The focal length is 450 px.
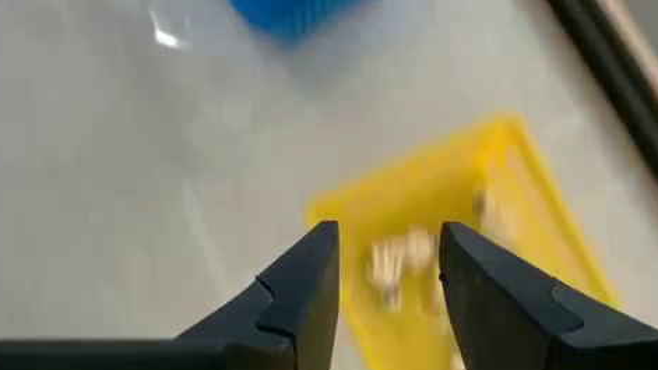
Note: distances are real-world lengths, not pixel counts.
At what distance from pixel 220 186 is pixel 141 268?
0.217 ft

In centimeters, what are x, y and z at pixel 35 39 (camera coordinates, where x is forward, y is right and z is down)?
(30.5, -19.1, -9.5)

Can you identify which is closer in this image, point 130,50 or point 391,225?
point 391,225

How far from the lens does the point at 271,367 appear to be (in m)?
0.048

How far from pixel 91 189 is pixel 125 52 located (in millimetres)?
90

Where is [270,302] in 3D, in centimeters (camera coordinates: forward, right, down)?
(6.9, -0.9, 1.7)

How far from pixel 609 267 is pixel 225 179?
0.231 m

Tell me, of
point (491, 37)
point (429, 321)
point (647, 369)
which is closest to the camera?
point (647, 369)

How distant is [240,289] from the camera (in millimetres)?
269

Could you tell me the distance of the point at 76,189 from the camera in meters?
0.287

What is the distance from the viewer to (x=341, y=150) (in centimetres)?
27.6

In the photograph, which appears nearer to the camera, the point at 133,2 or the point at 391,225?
the point at 391,225

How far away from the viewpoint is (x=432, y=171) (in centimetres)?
23.7

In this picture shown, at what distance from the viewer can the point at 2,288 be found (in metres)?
0.282

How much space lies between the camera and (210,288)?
271mm

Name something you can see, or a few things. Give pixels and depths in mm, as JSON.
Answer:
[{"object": "yellow plastic basket", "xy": [527, 201], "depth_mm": 227}]

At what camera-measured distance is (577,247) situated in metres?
0.204

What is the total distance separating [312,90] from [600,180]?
0.596 ft
